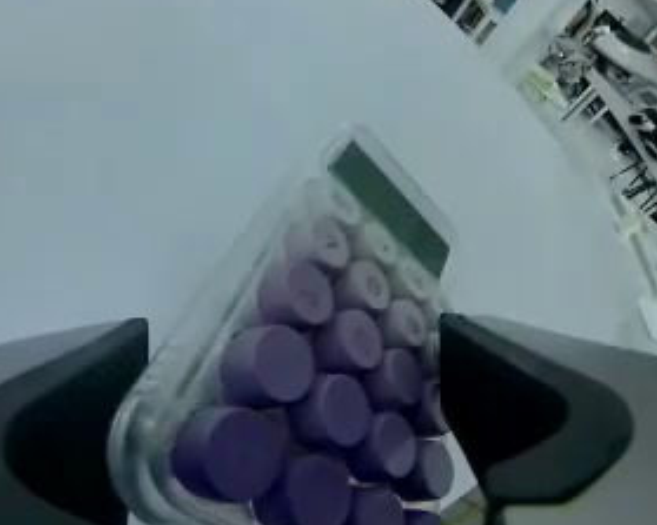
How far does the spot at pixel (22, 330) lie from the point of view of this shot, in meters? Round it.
0.10 m
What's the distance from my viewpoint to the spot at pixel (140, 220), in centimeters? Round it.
13 cm
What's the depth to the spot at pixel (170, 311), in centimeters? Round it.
13 cm
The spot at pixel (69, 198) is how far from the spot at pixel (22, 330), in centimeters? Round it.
5 cm
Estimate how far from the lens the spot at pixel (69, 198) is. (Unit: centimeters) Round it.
12 cm
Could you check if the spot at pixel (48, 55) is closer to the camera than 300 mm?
Yes
